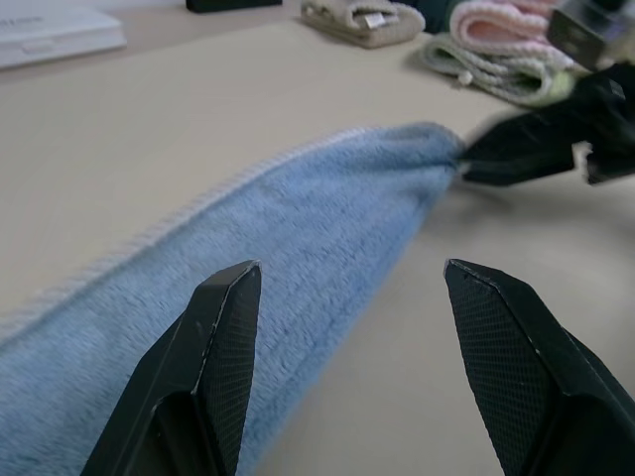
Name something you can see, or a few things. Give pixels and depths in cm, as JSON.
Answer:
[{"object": "towel", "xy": [297, 227], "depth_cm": 20.6}]

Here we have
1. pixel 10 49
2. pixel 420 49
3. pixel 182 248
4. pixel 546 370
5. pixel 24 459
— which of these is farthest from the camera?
pixel 420 49

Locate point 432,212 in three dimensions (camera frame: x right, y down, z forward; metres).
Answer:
(0.070, -0.017, 0.241)

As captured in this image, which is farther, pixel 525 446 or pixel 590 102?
pixel 590 102

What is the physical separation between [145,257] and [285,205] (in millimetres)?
77

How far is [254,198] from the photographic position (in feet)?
0.736

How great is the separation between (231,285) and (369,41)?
0.513 meters

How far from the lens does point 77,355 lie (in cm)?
14.9

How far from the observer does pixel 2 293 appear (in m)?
0.170

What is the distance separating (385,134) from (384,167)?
27mm

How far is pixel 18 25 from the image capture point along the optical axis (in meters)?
0.390

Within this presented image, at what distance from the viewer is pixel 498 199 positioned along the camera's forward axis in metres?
0.262

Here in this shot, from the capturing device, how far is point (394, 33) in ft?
1.723

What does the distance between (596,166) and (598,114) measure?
0.102ft

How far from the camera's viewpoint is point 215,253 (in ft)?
0.631

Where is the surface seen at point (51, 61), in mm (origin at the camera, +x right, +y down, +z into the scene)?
(-275, -185, 398)

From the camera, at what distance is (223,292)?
0.076 meters

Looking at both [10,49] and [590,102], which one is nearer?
[590,102]
